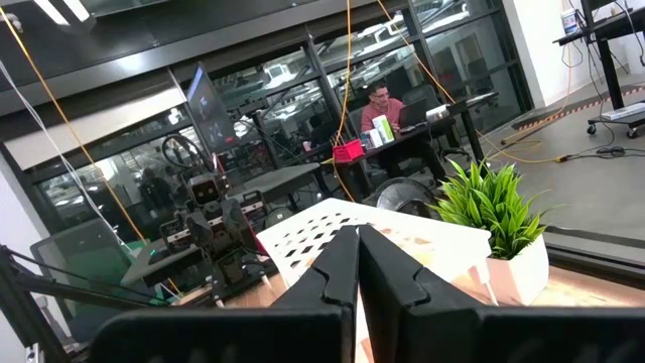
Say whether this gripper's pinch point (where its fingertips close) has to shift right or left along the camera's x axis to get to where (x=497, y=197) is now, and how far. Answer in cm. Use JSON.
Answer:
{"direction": "right", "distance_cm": 17.2}

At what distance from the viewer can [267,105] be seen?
132.29 inches

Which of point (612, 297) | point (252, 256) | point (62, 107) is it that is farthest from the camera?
point (62, 107)

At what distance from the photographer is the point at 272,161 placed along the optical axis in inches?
131.94

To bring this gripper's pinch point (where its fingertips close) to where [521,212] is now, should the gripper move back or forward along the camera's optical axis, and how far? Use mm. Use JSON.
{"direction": "forward", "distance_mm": 228}

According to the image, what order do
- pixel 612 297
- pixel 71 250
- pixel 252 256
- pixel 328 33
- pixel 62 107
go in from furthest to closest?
1. pixel 328 33
2. pixel 62 107
3. pixel 71 250
4. pixel 252 256
5. pixel 612 297

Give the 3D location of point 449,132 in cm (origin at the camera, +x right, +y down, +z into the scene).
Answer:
(126.1, -51.2, 341.3)

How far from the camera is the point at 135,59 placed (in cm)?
291.3

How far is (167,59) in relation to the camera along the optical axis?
2991mm

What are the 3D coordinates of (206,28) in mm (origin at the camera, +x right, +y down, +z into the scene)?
(-1167, -1449, 3083)

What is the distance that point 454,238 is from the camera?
25.3cm

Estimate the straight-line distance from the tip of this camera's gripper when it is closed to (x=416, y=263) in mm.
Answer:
35

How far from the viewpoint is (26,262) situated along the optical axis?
0.637 metres

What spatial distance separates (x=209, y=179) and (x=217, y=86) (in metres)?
2.941

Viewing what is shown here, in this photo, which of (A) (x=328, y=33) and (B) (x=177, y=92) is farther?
(A) (x=328, y=33)

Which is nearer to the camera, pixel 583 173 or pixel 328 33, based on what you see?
pixel 583 173

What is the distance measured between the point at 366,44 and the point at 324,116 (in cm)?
99.2

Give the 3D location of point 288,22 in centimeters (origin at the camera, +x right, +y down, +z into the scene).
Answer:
(-41.2, -161.8, 332.0)

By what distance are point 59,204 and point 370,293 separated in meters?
3.766

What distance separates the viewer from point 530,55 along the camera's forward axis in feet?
13.749

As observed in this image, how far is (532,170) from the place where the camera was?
10.295 feet

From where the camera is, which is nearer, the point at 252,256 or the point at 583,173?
the point at 252,256

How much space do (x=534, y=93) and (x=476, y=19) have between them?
126.6 cm

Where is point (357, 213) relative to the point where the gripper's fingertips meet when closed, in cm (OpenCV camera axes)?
(2.7, 2.4, 32.8)

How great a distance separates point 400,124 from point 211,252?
2.757 metres

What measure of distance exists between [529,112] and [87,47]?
17.109 ft

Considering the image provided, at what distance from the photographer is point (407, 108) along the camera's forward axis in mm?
3263
